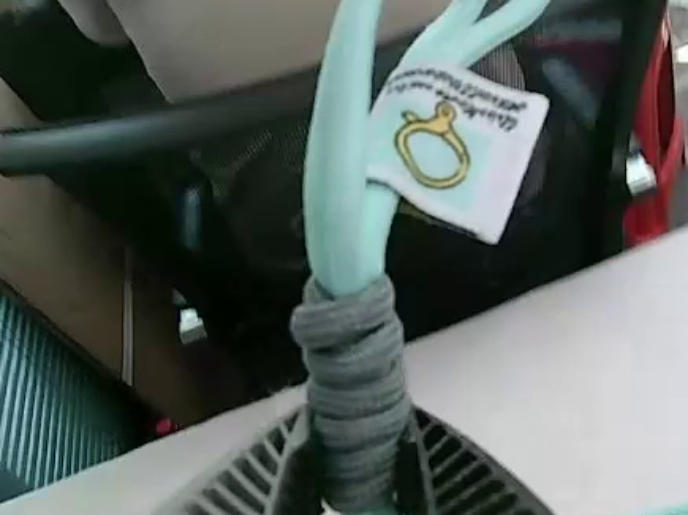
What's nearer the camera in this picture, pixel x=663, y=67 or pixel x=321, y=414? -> In the depth comparison of pixel x=663, y=67 and pixel x=321, y=414, the closer one is pixel x=321, y=414.
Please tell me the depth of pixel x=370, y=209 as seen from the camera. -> As far as I can tell, pixel x=370, y=209 is 0.119 m from the camera.
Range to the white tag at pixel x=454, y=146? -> Measured from the camera, the white tag at pixel x=454, y=146 is 0.125 m away.
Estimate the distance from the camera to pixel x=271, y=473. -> The distance from the camera to pixel x=271, y=473 is 0.111 m.
